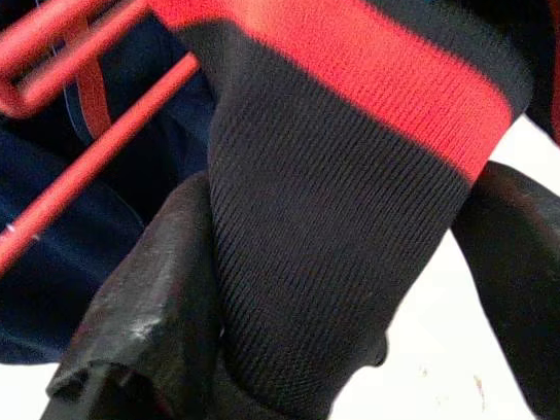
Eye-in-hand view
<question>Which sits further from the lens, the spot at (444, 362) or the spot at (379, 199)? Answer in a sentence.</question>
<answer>Between the spot at (444, 362) and the spot at (379, 199), the one that lies farther from the camera is the spot at (444, 362).</answer>
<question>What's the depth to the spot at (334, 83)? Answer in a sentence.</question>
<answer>Measured from the camera, the spot at (334, 83) is 0.068 metres away.</answer>
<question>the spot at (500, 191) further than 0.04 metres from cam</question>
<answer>yep</answer>
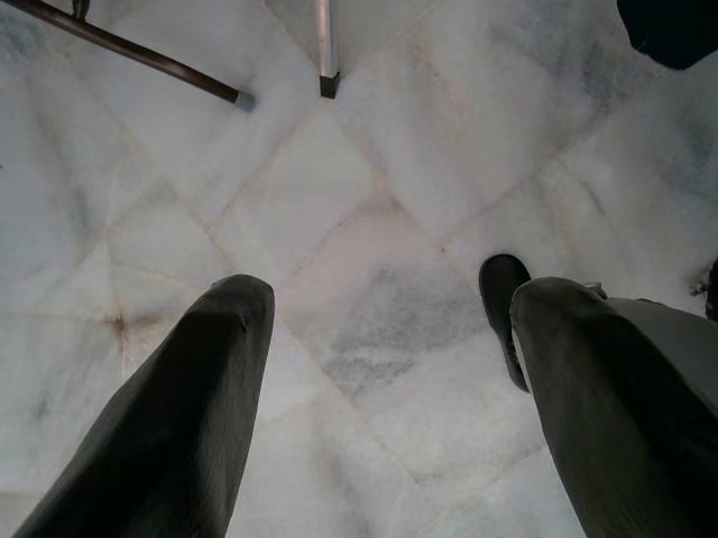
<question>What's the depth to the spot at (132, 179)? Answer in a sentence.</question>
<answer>Measured from the camera, the spot at (132, 179) is 0.706 metres away.</answer>
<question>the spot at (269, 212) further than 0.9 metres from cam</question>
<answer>nope</answer>
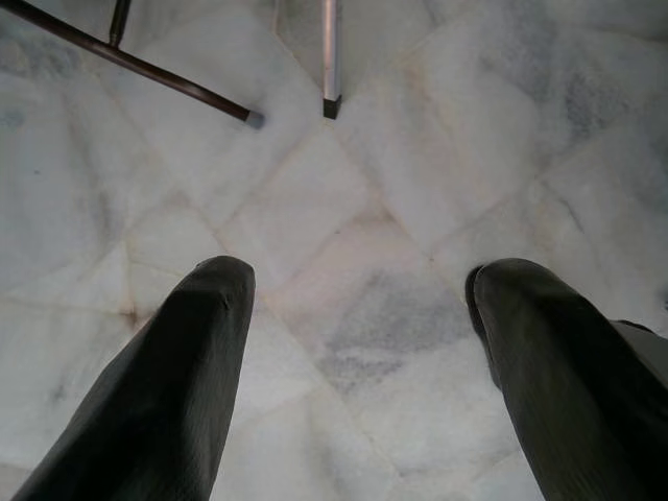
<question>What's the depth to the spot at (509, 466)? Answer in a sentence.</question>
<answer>Measured from the camera, the spot at (509, 466) is 0.632 metres away.</answer>
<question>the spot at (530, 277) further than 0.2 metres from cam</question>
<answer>nope</answer>
